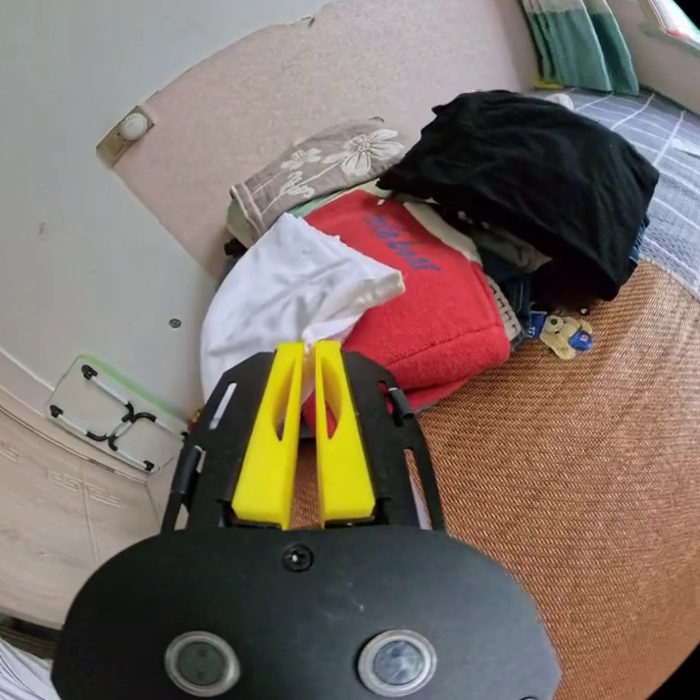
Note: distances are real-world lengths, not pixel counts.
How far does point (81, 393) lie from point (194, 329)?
2.196 feet

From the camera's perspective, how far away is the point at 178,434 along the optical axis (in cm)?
131.9

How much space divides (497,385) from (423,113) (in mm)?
1414

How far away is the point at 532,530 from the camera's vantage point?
22.2 cm

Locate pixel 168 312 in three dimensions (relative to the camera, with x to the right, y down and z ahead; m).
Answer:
(-0.801, -0.168, 1.047)

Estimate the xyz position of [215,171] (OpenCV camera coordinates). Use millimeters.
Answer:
(-516, -712, 872)

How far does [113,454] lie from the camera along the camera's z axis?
110.9 cm

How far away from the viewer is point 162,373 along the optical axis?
1.143 meters

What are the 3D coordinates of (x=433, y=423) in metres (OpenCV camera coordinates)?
(0.108, 0.093, 0.340)

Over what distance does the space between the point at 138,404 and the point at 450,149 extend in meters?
1.561

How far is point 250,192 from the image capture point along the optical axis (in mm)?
707

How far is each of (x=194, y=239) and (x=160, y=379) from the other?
0.698 metres

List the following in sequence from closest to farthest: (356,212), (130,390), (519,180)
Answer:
(519,180)
(356,212)
(130,390)

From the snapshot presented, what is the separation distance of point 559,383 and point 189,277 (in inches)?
49.53

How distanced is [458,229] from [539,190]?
0.139 metres

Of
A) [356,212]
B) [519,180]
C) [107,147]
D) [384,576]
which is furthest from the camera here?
[107,147]

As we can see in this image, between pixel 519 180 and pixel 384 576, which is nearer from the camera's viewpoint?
pixel 384 576

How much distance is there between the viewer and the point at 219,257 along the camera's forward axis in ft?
3.481

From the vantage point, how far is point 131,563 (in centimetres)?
3.5

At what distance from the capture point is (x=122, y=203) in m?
0.752

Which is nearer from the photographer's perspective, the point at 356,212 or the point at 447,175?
the point at 447,175

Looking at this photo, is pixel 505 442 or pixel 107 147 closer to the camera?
pixel 505 442

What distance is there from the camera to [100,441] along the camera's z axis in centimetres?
103.8
